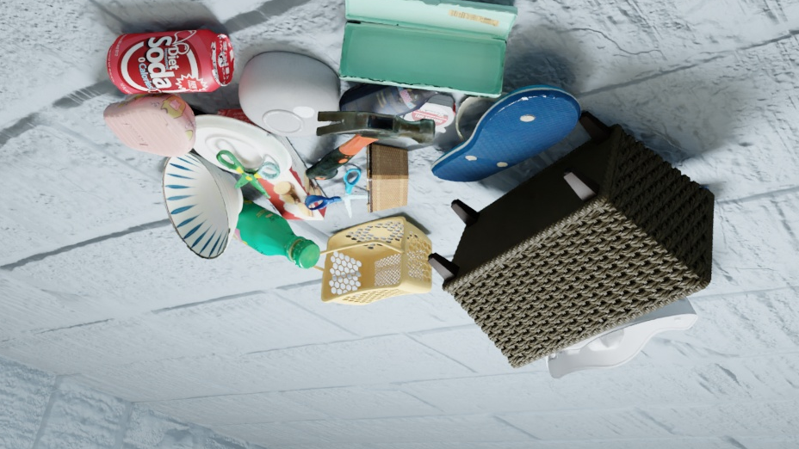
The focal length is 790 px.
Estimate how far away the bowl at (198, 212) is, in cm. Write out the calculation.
Edges: (201, 157), (202, 258)
Actual span ≈ 15.9 cm
Apparent span = √((202 − 201)² + (258 − 157)²) = 101 px
Depth = focal length × actual span ÷ apparent span = 790 × 15.9 ÷ 101 = 124.4 cm
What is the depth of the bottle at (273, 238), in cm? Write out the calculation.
Edges: (238, 218), (318, 258)
Actual span ≈ 14.5 cm
Apparent span = √((318 − 238)² + (258 − 218)²) = 89 px
Depth = focal length × actual span ÷ apparent span = 790 × 14.5 ÷ 89 = 128.7 cm
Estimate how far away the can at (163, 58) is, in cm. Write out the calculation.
Edges: (106, 65), (234, 59)
Actual span ≈ 15.7 cm
Apparent span = √((234 − 106)² + (65 − 59)²) = 128 px
Depth = focal length × actual span ÷ apparent span = 790 × 15.7 ÷ 128 = 96.9 cm
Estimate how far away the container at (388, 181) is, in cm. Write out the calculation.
Edges: (386, 145), (386, 209)
Actual span ≈ 9.5 cm
Apparent span = 209 − 145 = 64 px
Depth = focal length × actual span ÷ apparent span = 790 × 9.5 ÷ 64 = 117.3 cm
